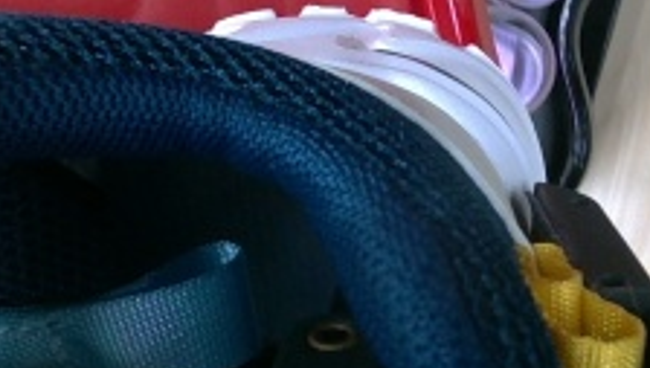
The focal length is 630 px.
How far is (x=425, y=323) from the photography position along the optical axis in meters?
0.063

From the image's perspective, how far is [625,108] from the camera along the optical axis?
430mm

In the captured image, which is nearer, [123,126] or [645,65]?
[123,126]

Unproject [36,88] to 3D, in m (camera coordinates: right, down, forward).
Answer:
(-0.030, -0.010, 0.072)

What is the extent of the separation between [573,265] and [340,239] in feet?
0.117

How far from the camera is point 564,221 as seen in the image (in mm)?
97

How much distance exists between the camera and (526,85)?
1.116ft

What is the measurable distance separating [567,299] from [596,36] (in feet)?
1.315

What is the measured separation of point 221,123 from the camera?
0.072 meters

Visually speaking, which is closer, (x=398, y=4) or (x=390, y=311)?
(x=390, y=311)

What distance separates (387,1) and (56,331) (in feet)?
0.411

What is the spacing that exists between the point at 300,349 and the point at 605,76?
0.427 metres

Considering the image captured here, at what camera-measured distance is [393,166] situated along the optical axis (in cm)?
6.9

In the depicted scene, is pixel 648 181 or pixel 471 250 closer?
pixel 471 250

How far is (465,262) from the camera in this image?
65mm

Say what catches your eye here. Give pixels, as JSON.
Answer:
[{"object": "navy mesh collar", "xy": [390, 210]}]

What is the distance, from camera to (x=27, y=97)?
0.072 meters

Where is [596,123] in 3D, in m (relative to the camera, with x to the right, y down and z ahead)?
(0.200, -0.045, 0.441)
